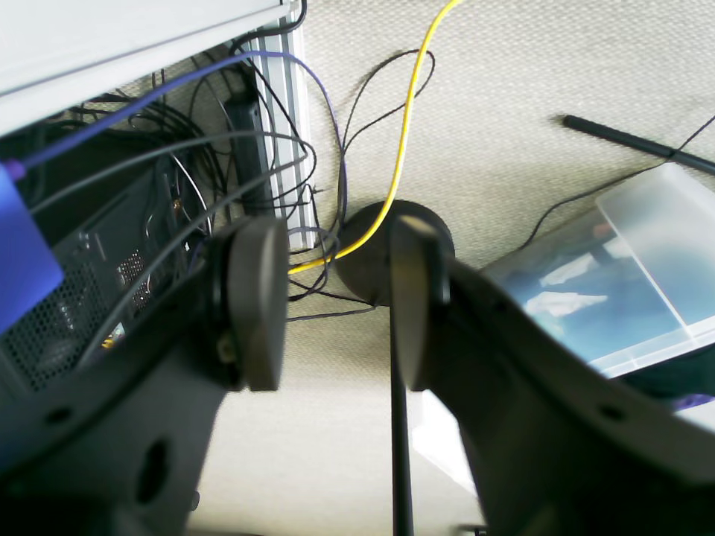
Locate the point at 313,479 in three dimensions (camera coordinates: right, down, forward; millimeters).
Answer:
(-137, 649, 1242)

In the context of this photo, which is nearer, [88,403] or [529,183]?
[88,403]

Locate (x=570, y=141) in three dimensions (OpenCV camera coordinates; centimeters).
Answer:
(31.8, -19.0, 62.6)

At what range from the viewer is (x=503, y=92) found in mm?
592

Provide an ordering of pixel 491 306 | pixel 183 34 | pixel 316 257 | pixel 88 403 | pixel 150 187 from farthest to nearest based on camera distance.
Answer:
1. pixel 316 257
2. pixel 150 187
3. pixel 183 34
4. pixel 491 306
5. pixel 88 403

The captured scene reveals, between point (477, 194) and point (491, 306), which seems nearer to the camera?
point (491, 306)

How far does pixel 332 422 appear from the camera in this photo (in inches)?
41.68

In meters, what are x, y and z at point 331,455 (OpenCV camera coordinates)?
(-0.077, 0.532, 1.152)

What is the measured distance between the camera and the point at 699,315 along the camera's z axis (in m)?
0.470

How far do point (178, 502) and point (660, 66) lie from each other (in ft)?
2.372

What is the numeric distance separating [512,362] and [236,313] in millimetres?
53

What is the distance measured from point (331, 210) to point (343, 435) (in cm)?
66.0

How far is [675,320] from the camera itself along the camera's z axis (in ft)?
1.591

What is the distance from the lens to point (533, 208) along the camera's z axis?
2.285 ft

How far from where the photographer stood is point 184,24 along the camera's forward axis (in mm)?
249

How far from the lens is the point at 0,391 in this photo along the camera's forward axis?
0.335 m

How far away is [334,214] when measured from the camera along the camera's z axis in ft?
2.369

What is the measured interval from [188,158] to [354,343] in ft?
1.618

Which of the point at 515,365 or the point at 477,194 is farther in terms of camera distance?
the point at 477,194

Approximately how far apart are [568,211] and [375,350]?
1.499 ft

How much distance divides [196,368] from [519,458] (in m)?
0.062

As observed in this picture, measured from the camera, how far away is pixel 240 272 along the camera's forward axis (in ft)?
0.279

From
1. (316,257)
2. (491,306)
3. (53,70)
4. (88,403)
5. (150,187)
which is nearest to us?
(88,403)
